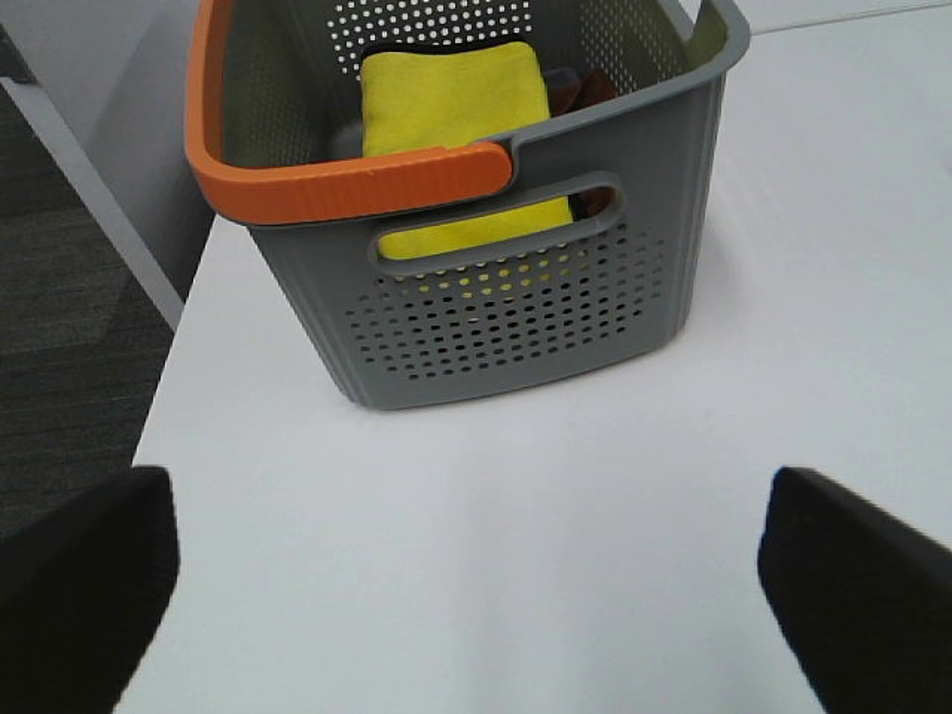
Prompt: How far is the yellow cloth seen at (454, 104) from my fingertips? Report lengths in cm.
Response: Around 44.6cm

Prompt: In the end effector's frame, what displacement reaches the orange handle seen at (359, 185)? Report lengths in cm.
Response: Left 4.2cm, up 2.1cm and forward 18.8cm

